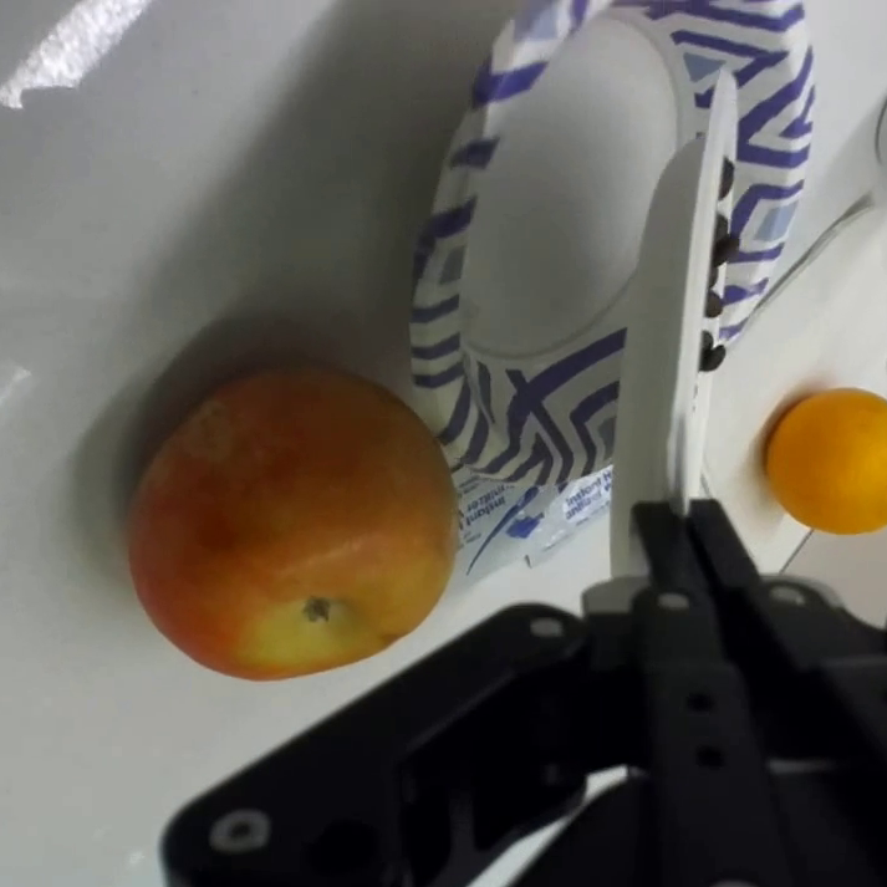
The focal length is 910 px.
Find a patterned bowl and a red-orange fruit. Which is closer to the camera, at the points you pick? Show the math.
Patterned bowl: at (447, 285), depth ≈ 22.9 cm
Red-orange fruit: at (292, 523), depth ≈ 20.0 cm
Compare the depths: 20.0 < 22.9
Closer: red-orange fruit
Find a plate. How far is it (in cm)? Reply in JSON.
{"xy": [653, 375], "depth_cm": 16.6}
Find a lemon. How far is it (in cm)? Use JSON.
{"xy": [845, 462], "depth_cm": 38.9}
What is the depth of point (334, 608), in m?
0.21
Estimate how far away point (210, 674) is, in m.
0.28
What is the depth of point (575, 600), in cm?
38.4
